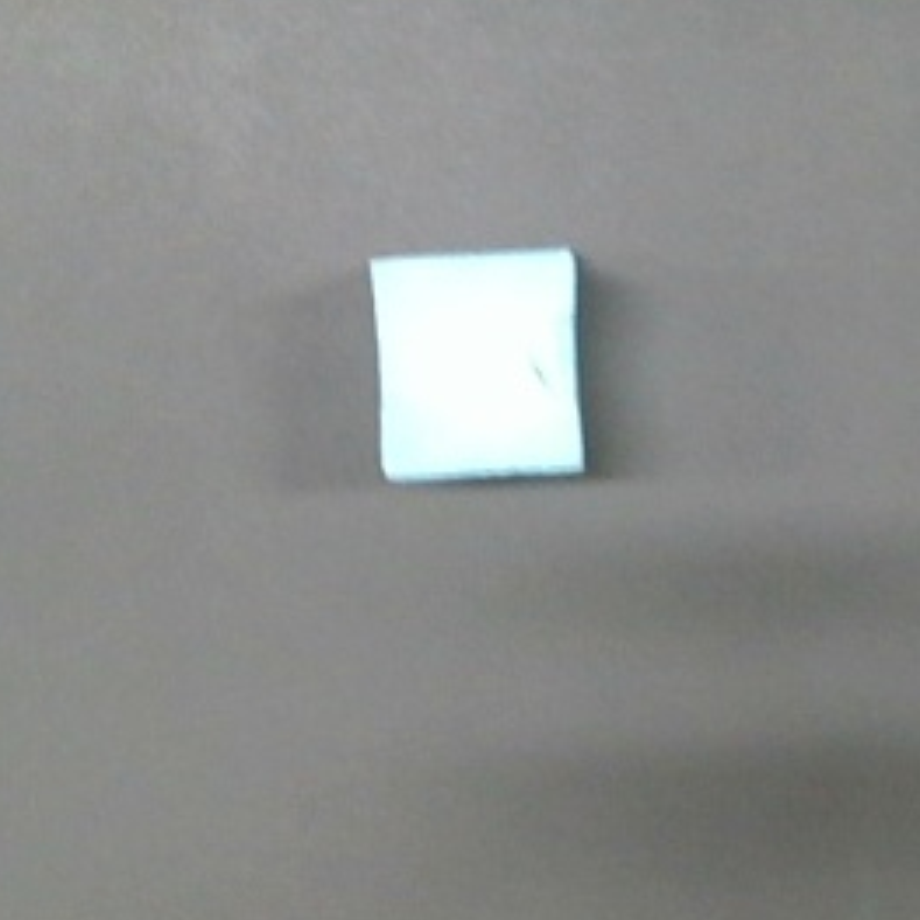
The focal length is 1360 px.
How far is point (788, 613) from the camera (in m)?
0.463
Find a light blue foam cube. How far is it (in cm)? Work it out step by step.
Location: (477, 327)
Edges: (472, 253), (483, 476)
Size in the image = √((483 - 472)² + (476 - 253)²) = 223 px
Actual size ≈ 6.4 cm
Distance = focal length · actual size / size in the image = 1360 · 6.4 / 223 = 39.0 cm
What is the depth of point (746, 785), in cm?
47.7
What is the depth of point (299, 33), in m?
0.423
